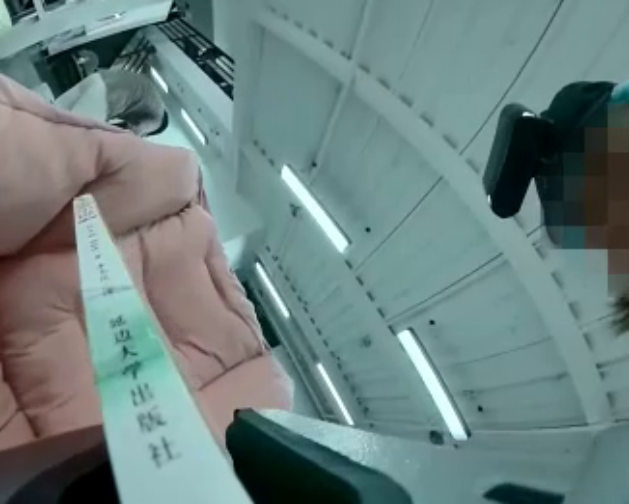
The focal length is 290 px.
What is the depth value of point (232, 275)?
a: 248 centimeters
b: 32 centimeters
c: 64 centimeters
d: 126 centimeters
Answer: c
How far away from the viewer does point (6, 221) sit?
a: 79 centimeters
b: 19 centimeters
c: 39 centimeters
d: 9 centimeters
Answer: b
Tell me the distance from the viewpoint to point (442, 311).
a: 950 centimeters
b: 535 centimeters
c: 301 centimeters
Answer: c
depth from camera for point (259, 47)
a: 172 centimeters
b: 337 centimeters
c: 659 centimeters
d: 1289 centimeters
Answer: b
